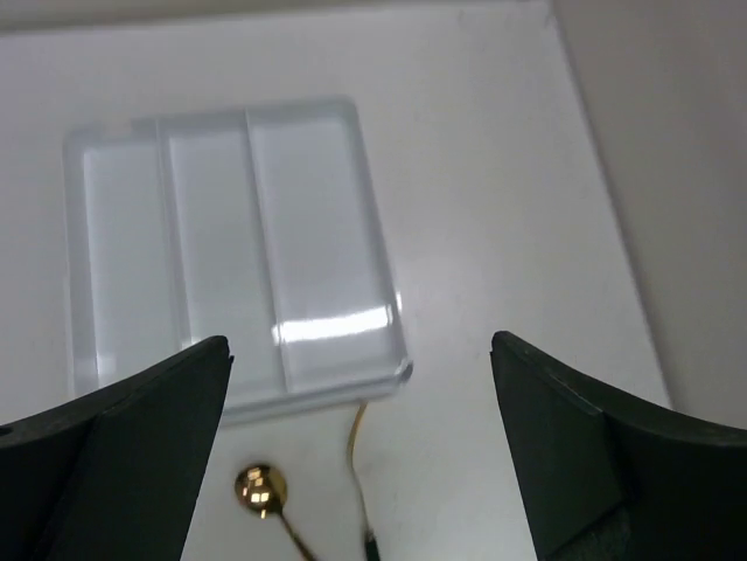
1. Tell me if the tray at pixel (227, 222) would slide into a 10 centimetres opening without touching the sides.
no
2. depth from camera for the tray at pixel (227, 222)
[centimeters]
42.6
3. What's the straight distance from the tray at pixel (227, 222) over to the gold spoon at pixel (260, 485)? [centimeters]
23.3
